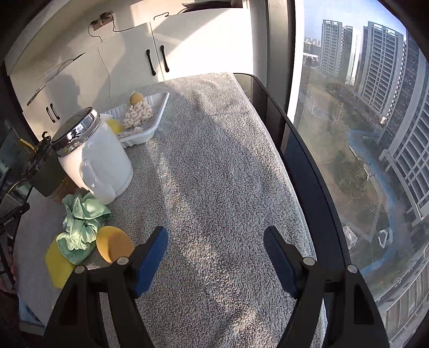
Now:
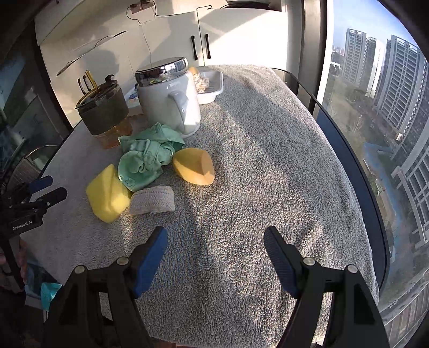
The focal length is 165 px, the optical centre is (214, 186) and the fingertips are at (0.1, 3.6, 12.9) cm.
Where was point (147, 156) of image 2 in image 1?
[73, 240]
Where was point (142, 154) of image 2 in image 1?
[69, 237]
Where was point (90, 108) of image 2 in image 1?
[33, 174]
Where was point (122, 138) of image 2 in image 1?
[66, 200]
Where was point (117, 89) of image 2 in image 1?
[51, 149]
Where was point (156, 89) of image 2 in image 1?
[70, 161]
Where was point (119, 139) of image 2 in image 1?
[64, 202]
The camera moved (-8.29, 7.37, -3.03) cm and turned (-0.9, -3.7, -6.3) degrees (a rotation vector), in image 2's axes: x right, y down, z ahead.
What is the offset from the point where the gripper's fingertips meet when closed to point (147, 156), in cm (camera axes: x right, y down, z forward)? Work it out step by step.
In image 1: (73, 240)
Lens distortion: too large to triangulate
Depth: about 16.8 cm
Right of the camera: about -7.4 cm
Down from the camera: about -3.2 cm
Offset = (right, down, depth) - fingertips = (-7.4, -3.2, 16.8) - (0.1, 3.6, 12.9) = (-7.5, -6.8, 3.9) cm
Between the fingers? no
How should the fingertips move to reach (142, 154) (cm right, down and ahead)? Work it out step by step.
In image 1: (69, 237)
Lens distortion: too large to triangulate
Depth: about 17.0 cm
Right of the camera: about -8.1 cm
Down from the camera: about -3.6 cm
Offset = (right, down, depth) - fingertips = (-8.1, -3.6, 17.0) - (0.1, 3.6, 12.9) = (-8.2, -7.2, 4.1) cm
Between the fingers? no
